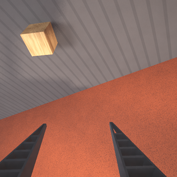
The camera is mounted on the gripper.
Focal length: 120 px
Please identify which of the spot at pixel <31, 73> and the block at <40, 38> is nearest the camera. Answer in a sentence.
The closer one is the block at <40, 38>.
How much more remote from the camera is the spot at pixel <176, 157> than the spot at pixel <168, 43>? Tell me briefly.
16.4 cm, approximately.
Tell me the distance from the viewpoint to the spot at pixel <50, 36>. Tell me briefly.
15.0 cm.
